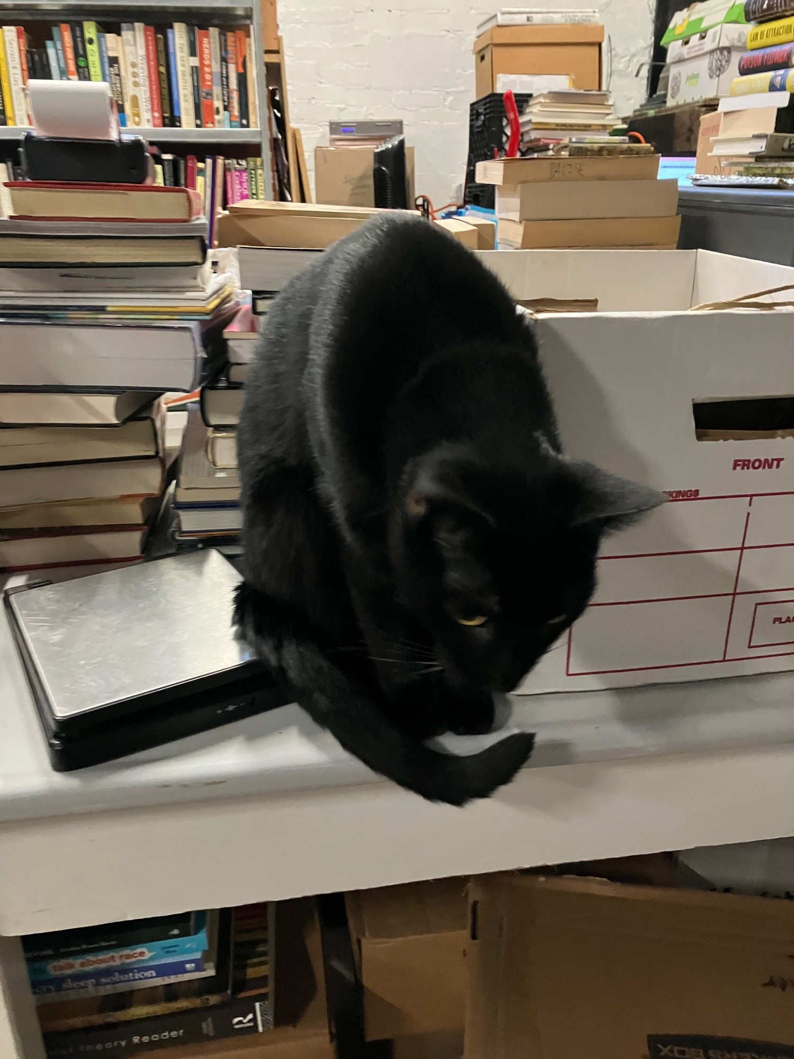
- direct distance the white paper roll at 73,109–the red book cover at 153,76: 1467 mm
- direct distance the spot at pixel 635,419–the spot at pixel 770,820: 423 mm
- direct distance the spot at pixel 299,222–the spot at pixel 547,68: 1792 mm
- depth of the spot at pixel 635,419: 804 mm
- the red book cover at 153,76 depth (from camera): 2245 mm
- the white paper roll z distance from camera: 956 mm
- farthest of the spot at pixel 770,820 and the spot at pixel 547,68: the spot at pixel 547,68
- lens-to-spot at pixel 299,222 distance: 1051 mm
